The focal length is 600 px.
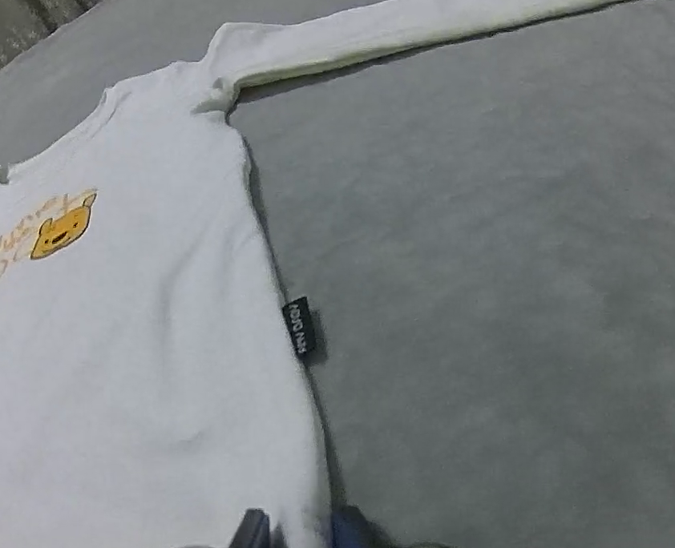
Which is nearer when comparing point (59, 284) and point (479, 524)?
point (479, 524)

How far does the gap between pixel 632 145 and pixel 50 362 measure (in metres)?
0.274

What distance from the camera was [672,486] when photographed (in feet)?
0.402

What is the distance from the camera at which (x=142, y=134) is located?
1.371 feet

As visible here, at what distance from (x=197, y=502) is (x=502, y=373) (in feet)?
0.316

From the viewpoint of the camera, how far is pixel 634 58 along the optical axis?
0.261 metres

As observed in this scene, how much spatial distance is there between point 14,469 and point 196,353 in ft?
0.321

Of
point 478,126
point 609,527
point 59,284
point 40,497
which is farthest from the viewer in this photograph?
point 59,284

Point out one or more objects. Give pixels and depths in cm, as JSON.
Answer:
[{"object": "small black label", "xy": [299, 329], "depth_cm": 20.5}]

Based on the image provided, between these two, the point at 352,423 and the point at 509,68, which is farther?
the point at 509,68

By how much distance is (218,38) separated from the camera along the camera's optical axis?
0.452 metres

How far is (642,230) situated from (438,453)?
0.104 m

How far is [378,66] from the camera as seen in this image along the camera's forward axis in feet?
1.144

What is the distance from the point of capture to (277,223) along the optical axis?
266 millimetres

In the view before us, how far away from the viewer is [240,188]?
28.5 cm

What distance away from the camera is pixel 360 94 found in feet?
1.082

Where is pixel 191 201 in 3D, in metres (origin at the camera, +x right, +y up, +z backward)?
(-0.075, 0.039, -0.305)

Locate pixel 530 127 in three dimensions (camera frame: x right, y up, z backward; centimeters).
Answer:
(8.4, 6.6, -24.8)
